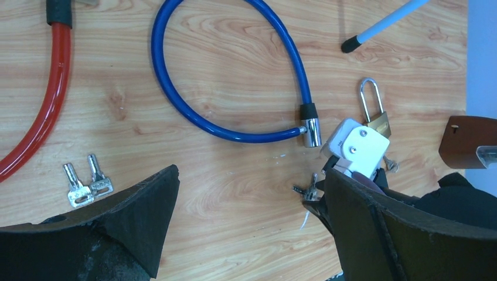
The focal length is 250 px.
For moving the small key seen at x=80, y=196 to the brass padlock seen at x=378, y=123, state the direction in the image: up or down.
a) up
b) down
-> a
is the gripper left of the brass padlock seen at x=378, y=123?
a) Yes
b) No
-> a
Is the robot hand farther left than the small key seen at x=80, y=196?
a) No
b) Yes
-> a
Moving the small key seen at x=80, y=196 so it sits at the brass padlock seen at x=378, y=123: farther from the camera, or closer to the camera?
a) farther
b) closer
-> a
